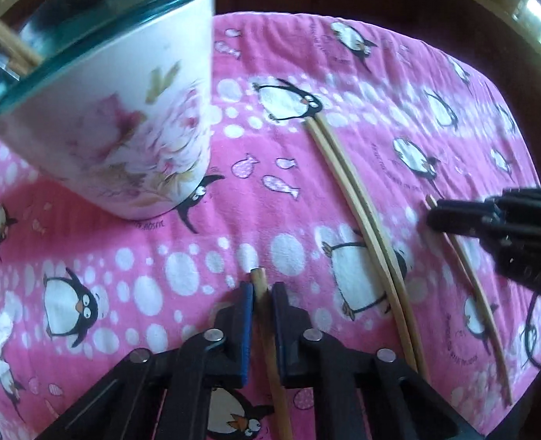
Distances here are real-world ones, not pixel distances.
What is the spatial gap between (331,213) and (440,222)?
81mm

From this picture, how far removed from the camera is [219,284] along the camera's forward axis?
12.2 centimetres

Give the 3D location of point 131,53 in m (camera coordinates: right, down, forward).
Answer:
(-0.037, -0.047, 0.046)

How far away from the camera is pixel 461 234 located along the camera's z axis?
4.74 inches

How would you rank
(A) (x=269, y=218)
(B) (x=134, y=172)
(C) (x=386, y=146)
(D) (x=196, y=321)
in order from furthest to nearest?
1. (C) (x=386, y=146)
2. (A) (x=269, y=218)
3. (D) (x=196, y=321)
4. (B) (x=134, y=172)

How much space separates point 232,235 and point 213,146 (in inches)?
2.68

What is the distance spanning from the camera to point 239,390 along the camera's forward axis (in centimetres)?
9.9

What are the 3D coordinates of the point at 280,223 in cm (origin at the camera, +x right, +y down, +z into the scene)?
(0.6, 0.2, 13.9)

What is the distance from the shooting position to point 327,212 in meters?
0.14

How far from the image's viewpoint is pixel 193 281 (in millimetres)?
121

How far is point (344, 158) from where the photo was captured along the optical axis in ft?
0.52

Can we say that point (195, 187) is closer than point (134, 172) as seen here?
No

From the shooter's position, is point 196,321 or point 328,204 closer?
point 196,321

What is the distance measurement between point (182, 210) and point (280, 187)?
62mm

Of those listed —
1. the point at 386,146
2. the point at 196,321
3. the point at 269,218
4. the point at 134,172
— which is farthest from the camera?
the point at 386,146

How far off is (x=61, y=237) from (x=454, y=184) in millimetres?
322

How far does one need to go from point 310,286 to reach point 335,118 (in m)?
0.14

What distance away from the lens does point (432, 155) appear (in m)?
0.18

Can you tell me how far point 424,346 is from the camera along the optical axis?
113mm

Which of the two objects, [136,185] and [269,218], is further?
[269,218]

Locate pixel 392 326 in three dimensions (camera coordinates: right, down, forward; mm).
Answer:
(73, 62, 118)

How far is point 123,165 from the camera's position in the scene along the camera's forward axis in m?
0.08

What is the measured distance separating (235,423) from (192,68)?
16.4 centimetres
